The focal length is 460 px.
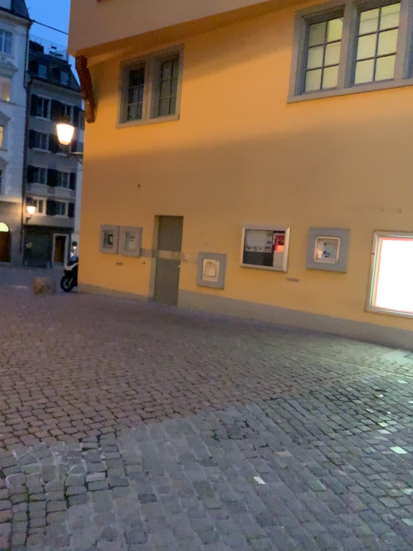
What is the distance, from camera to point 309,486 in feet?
8.84

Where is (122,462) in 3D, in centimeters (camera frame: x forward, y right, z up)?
(282, -51, -118)

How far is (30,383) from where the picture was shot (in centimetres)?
409

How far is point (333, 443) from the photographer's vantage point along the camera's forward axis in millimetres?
3328

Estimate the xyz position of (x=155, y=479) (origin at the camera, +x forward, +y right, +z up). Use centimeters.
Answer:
(265, -29, -121)

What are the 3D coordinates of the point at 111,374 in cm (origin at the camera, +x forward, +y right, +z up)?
(457, -93, -104)

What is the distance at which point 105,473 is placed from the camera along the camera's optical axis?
268 cm

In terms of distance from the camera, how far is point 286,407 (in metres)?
4.04

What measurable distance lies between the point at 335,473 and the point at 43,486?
174 cm

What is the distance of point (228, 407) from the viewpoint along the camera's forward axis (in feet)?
12.9

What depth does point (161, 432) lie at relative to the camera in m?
3.30

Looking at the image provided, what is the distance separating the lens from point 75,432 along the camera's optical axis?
3.19m

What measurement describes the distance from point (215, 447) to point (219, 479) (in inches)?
16.7

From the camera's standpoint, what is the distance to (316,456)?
3102mm
